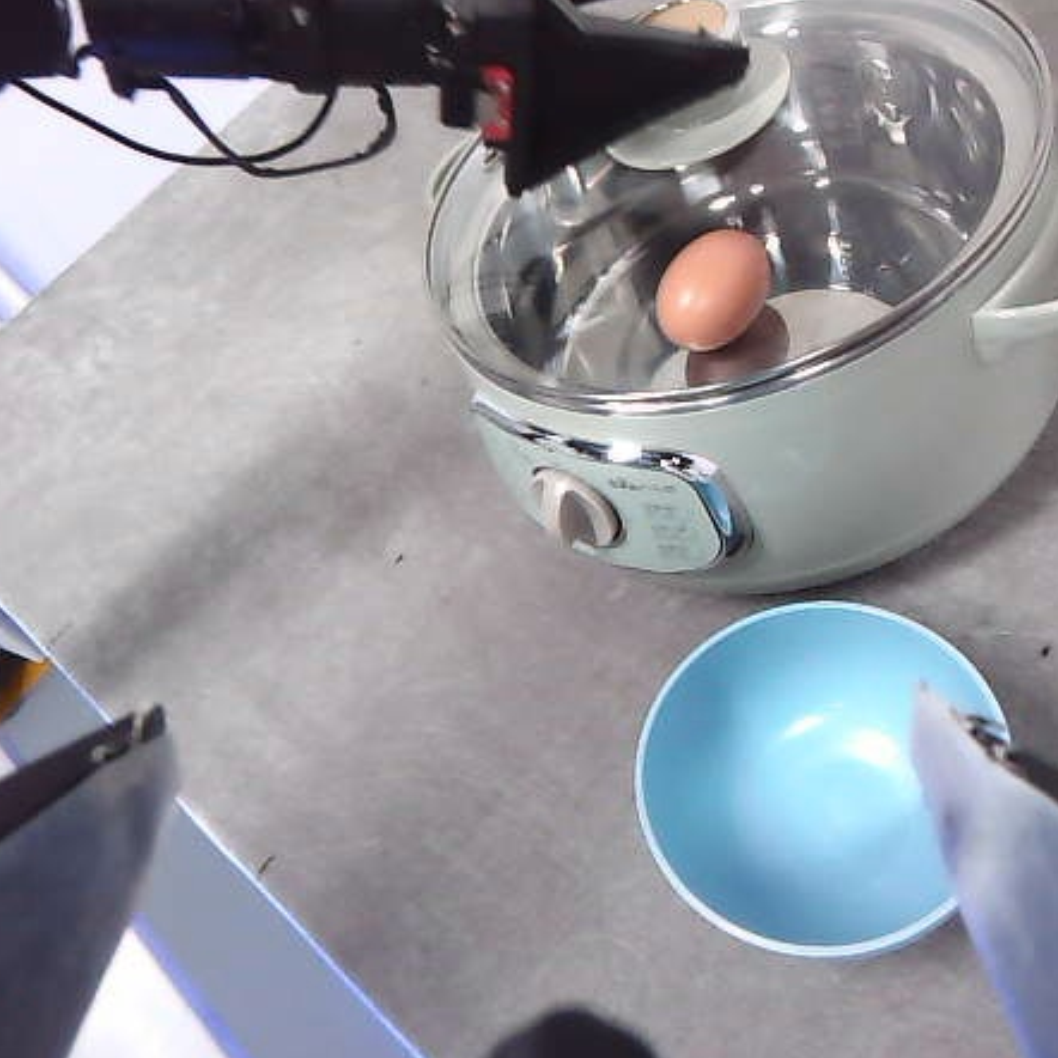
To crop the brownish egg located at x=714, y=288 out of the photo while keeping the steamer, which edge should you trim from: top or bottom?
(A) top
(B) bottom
(A)
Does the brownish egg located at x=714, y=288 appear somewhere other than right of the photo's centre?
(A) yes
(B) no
(B)
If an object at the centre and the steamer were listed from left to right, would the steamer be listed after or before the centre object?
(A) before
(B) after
(B)
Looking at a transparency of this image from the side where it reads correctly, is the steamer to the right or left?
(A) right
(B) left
(A)
